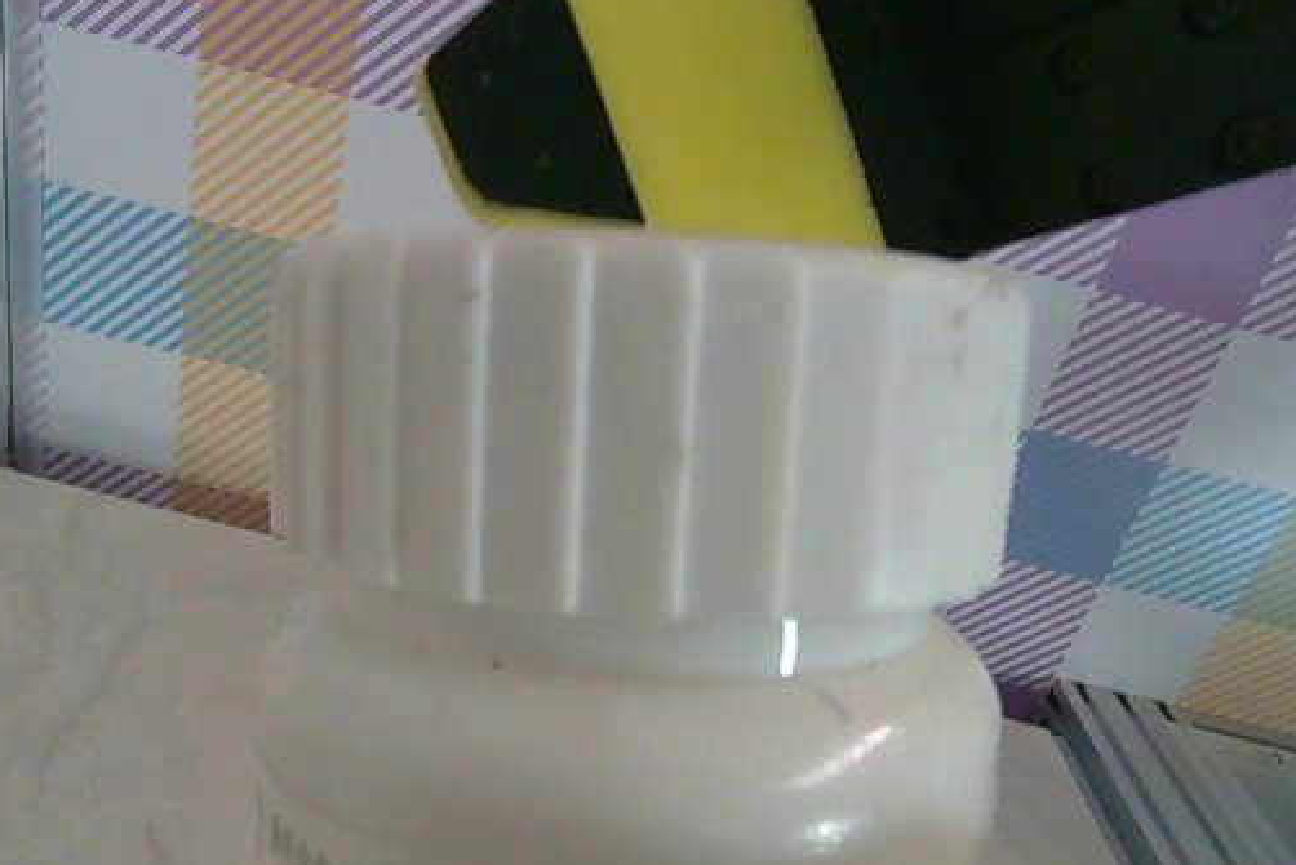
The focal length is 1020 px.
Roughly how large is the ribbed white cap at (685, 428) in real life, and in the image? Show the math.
Actual size ~ 4.5 cm
Edges: (273, 402), (1013, 449)
Size in the image = sqrt((1013 - 273)**2 + (449 - 402)**2) = 741 px
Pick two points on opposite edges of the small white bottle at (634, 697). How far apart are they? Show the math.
Actual size ~ 4.5 cm
Edges: (266, 683), (994, 711)
Size in the image = sqrt((994 - 266)**2 + (711 - 683)**2) = 729 px
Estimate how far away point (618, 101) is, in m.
0.11
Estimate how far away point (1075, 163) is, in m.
0.13
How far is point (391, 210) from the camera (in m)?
0.60
